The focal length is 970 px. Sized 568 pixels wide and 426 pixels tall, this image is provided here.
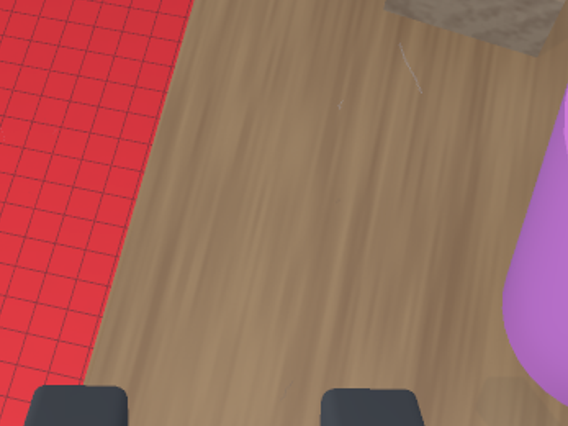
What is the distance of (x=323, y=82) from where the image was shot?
31.8 cm

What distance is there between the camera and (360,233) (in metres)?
0.297

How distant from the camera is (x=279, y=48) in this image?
32.3 centimetres

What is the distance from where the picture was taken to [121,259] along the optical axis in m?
0.293

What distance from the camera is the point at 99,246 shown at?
3.873ft

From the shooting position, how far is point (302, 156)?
0.307 m

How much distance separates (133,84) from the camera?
1272mm
